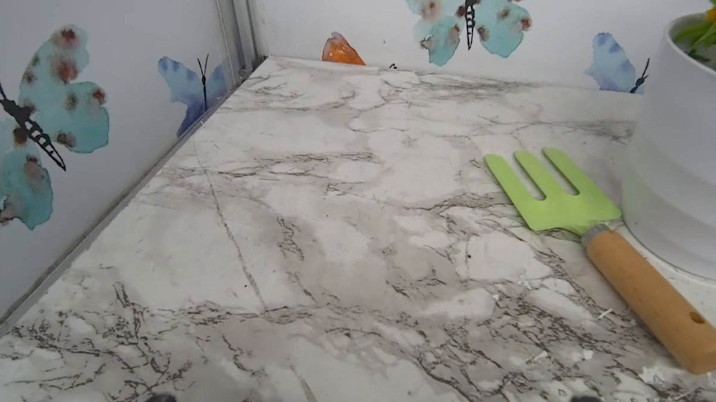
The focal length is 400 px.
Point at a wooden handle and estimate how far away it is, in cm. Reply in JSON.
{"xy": [688, 335], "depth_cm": 19.3}
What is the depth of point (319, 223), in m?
0.282
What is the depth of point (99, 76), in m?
0.343
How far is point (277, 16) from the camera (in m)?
0.499
